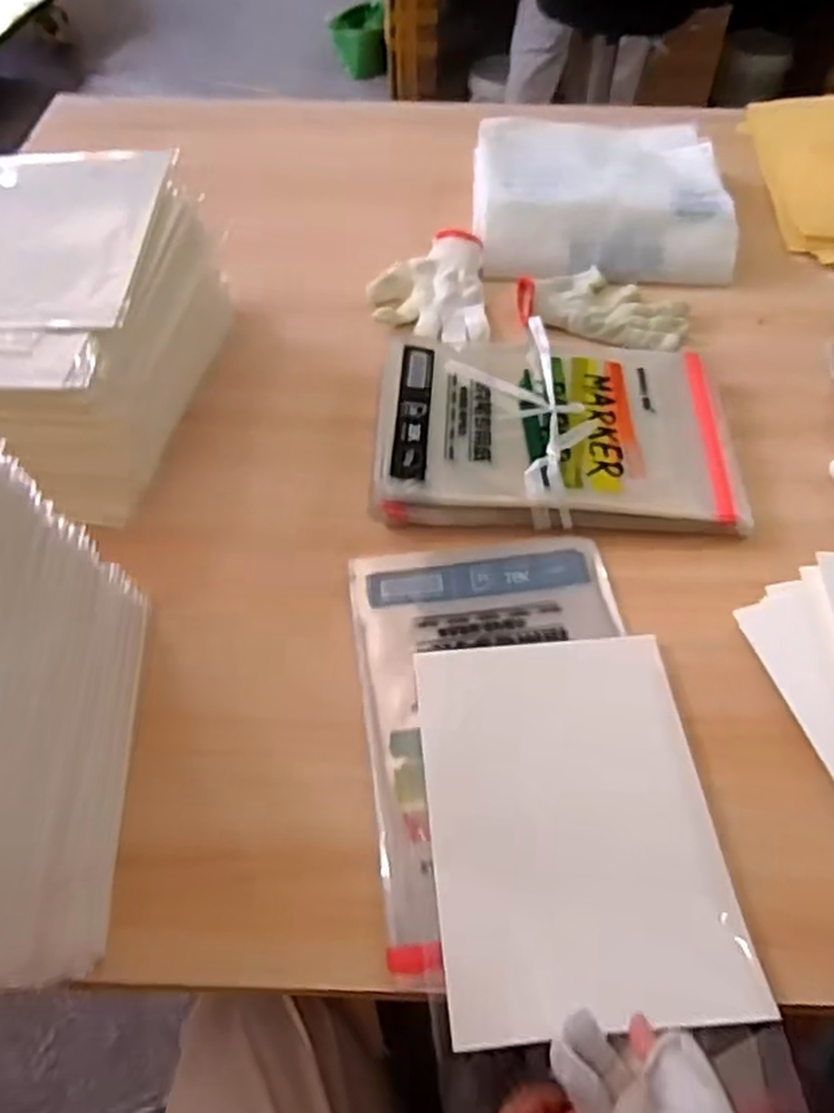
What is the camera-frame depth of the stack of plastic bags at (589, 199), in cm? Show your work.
Edges: (473, 198), (734, 206)
Physical size across the line of sight ≈ 33.1 cm
Size in the image = √((734 − 473)² + (206 − 198)²) = 261 px
Focal length ≈ 760 px
Distance from the camera = focal length × physical size ÷ size in the image = 760 × 33.1 ÷ 261 = 96.4 cm
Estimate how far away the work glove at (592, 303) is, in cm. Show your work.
Edges: (516, 284), (688, 329)
Physical size across the line of sight ≈ 20.1 cm
Size in the image = √((688 − 516)² + (329 − 284)²) = 178 px
Distance from the camera = focal length × physical size ÷ size in the image = 760 × 20.1 ÷ 178 = 85.8 cm
